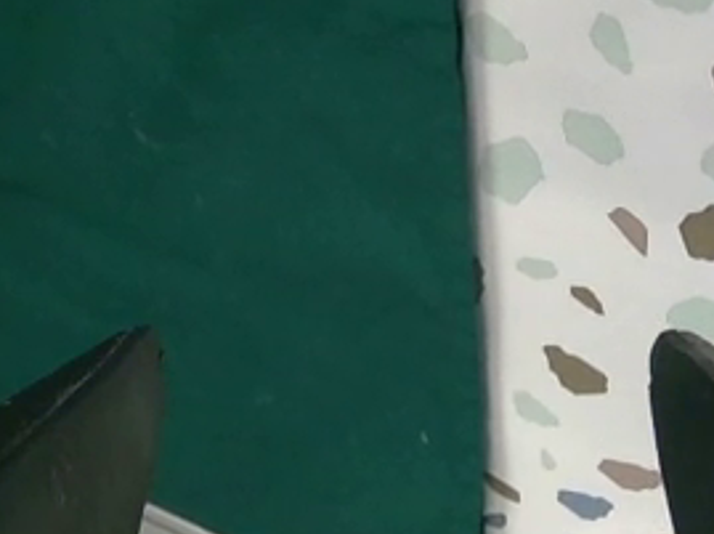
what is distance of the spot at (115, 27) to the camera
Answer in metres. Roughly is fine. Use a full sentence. The z-distance from the camera to the spot at (115, 27) is 0.29 metres.
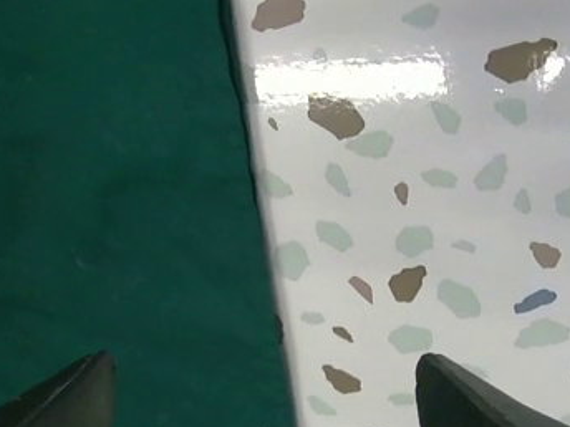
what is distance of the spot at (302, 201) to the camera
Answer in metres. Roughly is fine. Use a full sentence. The z-distance from the camera to the spot at (302, 201) is 0.25 metres.
